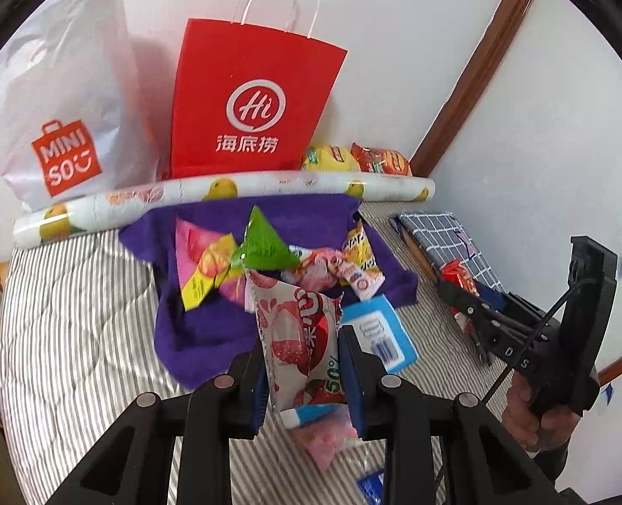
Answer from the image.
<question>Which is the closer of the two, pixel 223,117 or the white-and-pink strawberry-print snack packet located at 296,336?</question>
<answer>The white-and-pink strawberry-print snack packet located at 296,336</answer>
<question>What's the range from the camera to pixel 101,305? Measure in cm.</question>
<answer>22.5 centimetres</answer>
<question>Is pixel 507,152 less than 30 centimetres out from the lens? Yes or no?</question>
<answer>No</answer>
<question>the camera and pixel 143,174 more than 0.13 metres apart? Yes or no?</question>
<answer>Yes</answer>
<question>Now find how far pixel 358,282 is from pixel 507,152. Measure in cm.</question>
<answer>61.1 centimetres</answer>
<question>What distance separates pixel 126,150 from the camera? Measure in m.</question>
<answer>0.257 metres</answer>
